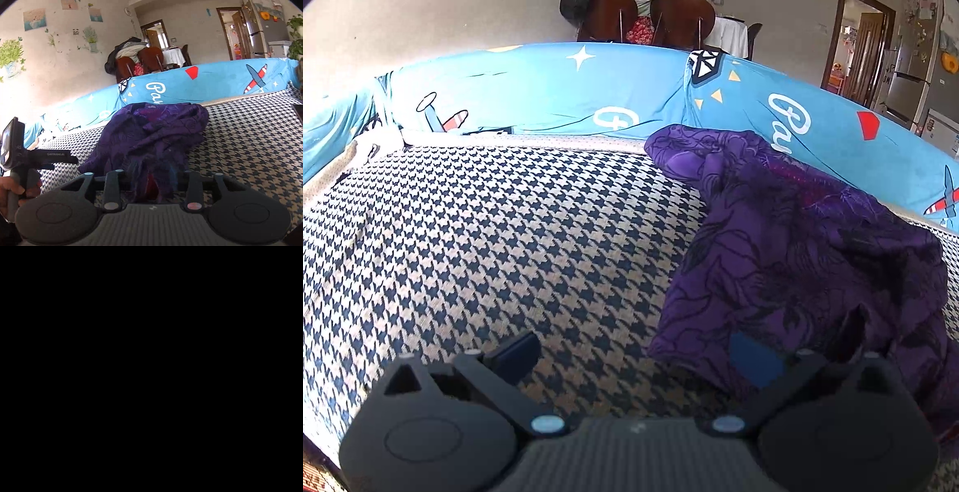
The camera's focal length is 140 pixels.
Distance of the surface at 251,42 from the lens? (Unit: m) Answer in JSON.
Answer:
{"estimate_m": 1.78}
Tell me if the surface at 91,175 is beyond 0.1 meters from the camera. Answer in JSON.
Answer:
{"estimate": false}
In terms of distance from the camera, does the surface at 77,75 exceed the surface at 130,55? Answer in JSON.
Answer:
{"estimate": false}
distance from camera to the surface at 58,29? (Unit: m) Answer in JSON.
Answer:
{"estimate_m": 1.06}
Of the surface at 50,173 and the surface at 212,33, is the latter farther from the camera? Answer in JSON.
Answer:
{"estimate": true}
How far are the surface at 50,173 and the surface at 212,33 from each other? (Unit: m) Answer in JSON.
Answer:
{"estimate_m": 4.45}
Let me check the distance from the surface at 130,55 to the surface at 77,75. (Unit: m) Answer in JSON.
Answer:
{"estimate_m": 0.74}
